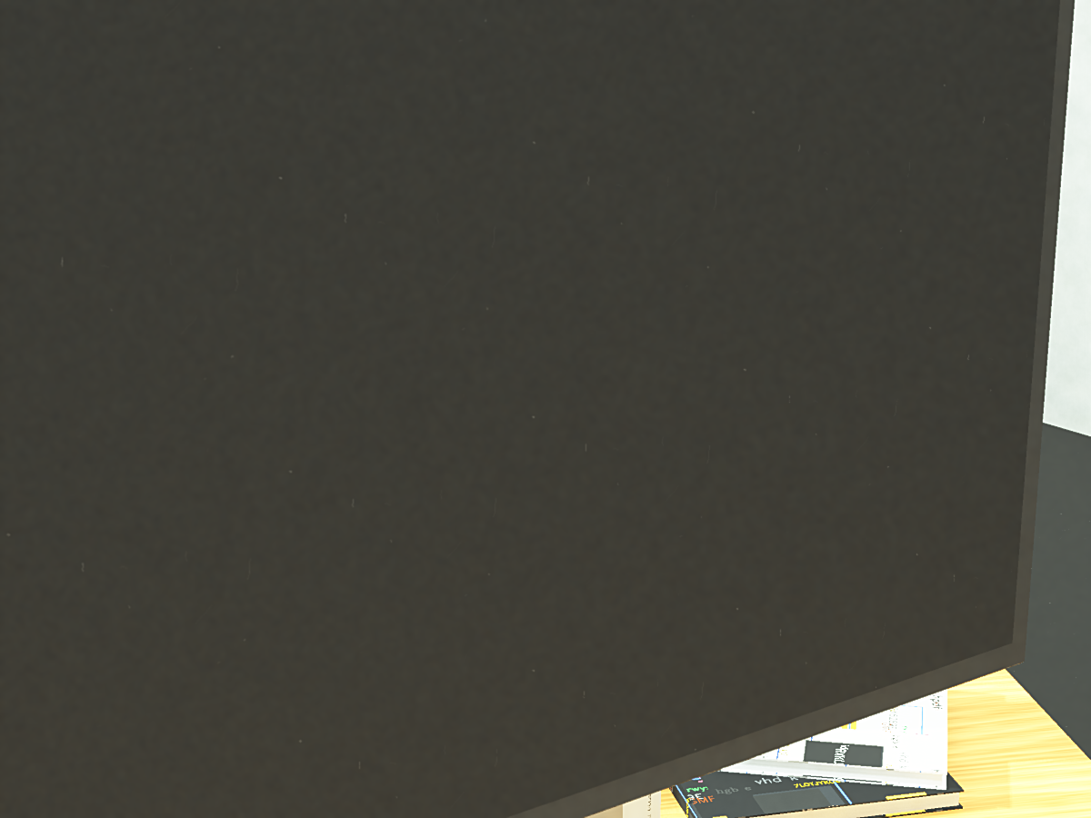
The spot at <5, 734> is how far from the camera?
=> ~65.3 cm
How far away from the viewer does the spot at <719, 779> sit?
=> ~110.4 cm
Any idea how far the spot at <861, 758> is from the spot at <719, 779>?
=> ~7.2 cm
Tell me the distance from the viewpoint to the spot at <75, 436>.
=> ~64.2 cm
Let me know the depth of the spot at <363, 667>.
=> ~72.5 cm
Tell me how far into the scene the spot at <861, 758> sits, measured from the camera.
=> ~110.5 cm
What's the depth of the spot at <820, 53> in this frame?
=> ~77.5 cm
